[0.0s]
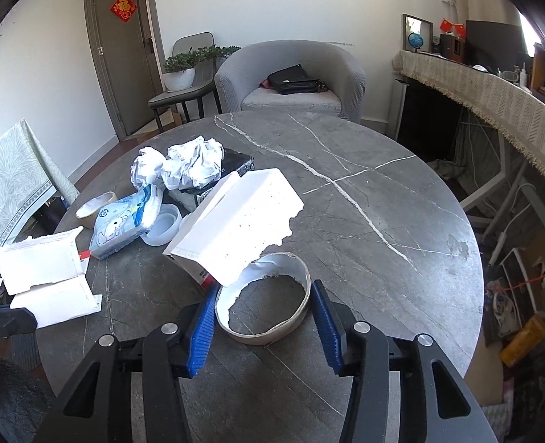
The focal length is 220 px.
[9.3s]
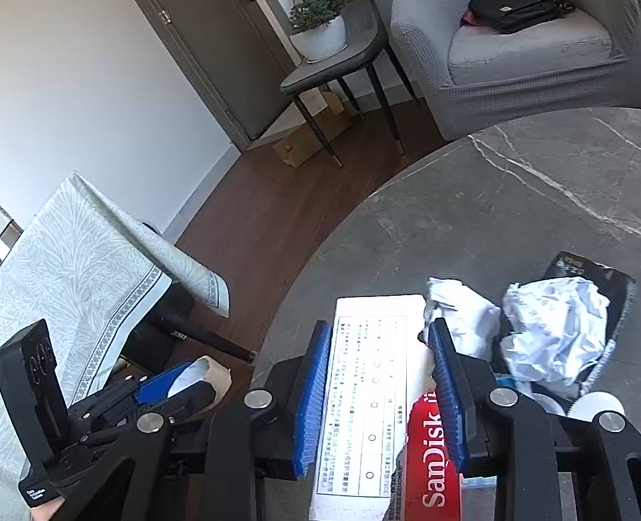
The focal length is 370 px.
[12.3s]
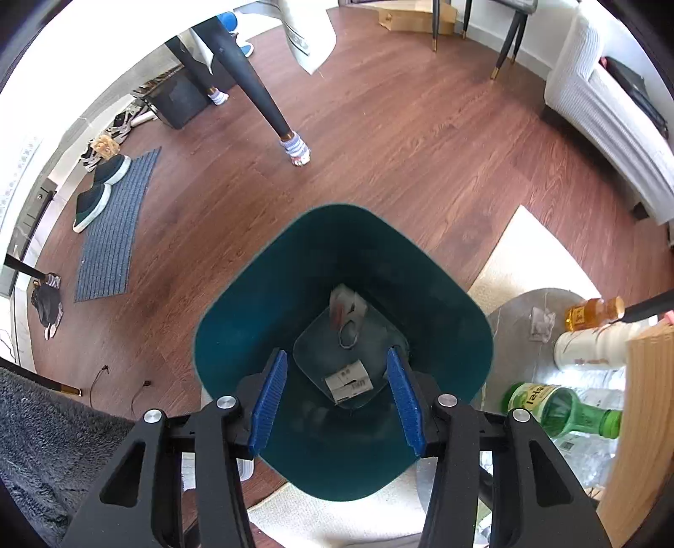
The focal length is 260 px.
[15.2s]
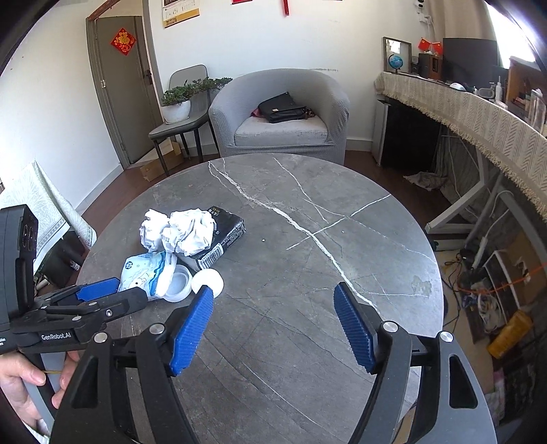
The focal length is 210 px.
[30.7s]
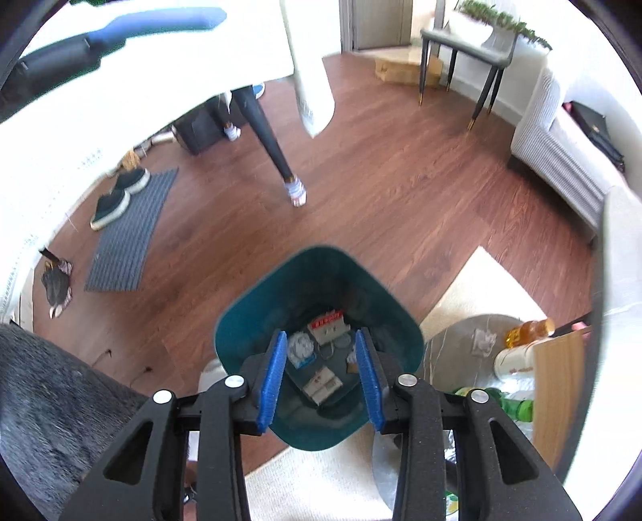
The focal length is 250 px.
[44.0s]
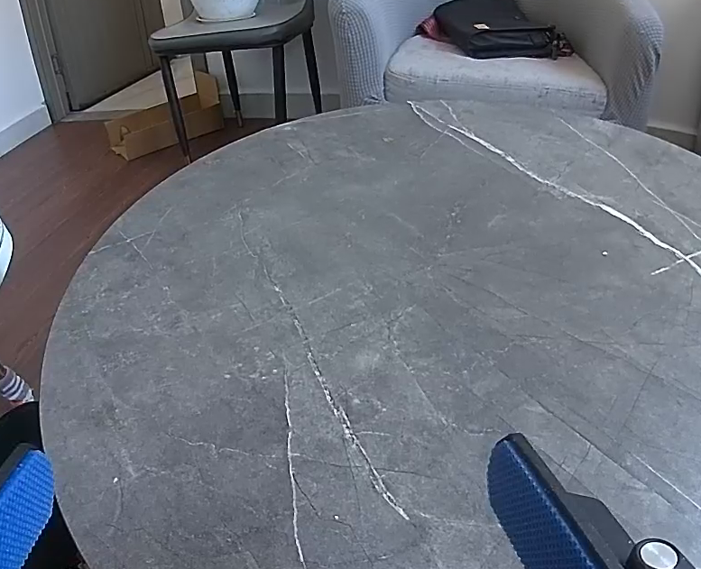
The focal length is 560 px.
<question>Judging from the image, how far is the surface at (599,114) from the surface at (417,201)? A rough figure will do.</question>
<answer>roughly 905 millimetres</answer>
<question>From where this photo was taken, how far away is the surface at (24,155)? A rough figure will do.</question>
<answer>roughly 1898 millimetres</answer>
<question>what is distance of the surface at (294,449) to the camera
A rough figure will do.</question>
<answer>roughly 191 millimetres</answer>
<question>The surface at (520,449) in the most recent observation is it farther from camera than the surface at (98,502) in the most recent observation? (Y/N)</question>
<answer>N</answer>
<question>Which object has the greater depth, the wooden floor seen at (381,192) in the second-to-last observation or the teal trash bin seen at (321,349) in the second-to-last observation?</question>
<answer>the wooden floor</answer>
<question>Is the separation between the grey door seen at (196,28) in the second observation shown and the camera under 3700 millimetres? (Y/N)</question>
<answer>Y</answer>
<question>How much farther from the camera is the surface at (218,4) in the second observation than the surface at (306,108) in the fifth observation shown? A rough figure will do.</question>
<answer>1664 millimetres</answer>
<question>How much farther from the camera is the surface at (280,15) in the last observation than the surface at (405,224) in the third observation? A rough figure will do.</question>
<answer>849 millimetres</answer>
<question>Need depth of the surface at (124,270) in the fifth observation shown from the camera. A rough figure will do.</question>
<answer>roughly 686 millimetres</answer>
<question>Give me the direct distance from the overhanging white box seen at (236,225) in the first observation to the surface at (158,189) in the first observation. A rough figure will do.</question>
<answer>roughly 102 millimetres</answer>
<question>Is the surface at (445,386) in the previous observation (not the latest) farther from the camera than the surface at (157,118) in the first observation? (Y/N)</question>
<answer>N</answer>
